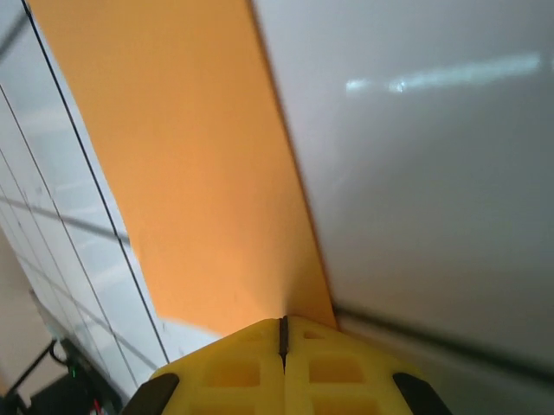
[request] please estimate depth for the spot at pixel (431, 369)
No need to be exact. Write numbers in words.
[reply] seventy millimetres
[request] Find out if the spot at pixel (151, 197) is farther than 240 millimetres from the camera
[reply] no
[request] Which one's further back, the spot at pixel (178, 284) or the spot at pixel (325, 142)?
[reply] the spot at pixel (178, 284)
